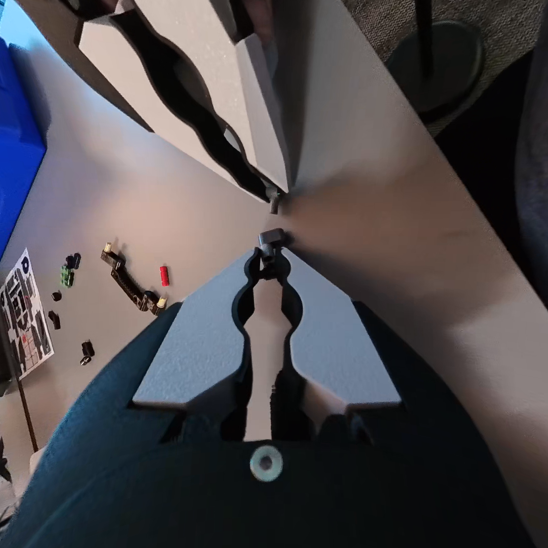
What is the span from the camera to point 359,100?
0.13 metres

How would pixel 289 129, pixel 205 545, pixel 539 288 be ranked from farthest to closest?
pixel 289 129 → pixel 539 288 → pixel 205 545

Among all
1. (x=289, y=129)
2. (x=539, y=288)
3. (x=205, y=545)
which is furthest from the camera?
(x=289, y=129)

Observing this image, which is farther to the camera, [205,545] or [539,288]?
[539,288]

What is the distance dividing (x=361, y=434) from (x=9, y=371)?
0.59 meters

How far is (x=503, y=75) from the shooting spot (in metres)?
0.19

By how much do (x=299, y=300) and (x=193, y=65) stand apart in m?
0.10

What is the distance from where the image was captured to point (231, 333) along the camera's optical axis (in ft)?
0.27

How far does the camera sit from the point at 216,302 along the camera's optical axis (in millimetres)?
94

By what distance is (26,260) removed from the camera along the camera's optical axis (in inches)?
14.09

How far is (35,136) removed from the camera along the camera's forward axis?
0.972ft

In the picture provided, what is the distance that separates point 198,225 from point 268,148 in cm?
8.6

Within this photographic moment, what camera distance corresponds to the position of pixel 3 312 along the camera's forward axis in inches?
16.69

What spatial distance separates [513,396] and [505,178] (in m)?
0.10

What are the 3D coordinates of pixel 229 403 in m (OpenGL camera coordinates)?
(-0.012, -0.035, -0.070)

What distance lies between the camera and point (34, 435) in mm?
385

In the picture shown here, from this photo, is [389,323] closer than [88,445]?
No

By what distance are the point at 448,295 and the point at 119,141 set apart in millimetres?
269

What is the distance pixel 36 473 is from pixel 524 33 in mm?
1082

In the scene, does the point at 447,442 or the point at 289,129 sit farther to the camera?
the point at 289,129

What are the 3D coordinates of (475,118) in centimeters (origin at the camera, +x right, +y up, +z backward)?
(13.4, 10.3, -18.1)

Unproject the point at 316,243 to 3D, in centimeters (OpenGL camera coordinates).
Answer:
(2.3, 1.6, -14.3)

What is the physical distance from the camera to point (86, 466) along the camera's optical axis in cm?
5.1
